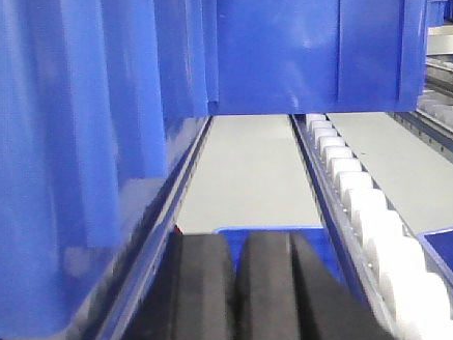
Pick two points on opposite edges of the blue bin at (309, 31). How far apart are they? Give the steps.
Real span: about 22.4 cm
Endpoints: (219, 34), (425, 29)
Span in pixels = sqrt((425 - 219)^2 + (34 - 29)^2) = 206 px
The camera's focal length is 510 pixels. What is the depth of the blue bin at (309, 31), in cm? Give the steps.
Distance from the camera = focal length * real span / span in pixels = 510 * 22.4 / 206 = 55.5 cm
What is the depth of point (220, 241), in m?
0.105
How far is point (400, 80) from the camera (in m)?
0.569
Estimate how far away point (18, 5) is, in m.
0.151
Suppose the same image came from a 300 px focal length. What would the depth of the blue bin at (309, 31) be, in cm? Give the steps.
Distance from the camera = focal length * real span / span in pixels = 300 * 22.4 / 206 = 32.6 cm
